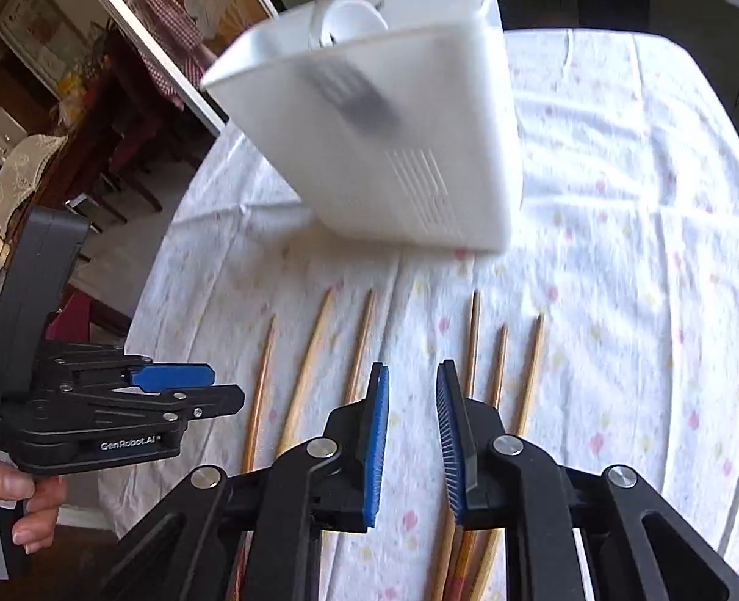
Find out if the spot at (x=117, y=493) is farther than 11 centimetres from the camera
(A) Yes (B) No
(A) Yes

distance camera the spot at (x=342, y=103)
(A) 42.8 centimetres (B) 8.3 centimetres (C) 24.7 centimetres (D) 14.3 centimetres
(D) 14.3 centimetres

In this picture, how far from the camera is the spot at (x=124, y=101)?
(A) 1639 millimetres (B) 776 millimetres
(A) 1639 millimetres

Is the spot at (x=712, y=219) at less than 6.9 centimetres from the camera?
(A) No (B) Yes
(A) No

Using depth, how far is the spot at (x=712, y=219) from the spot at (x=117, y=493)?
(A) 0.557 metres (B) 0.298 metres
(A) 0.557 metres

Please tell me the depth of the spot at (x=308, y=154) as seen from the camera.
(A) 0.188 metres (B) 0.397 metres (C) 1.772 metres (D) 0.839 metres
(A) 0.188 metres

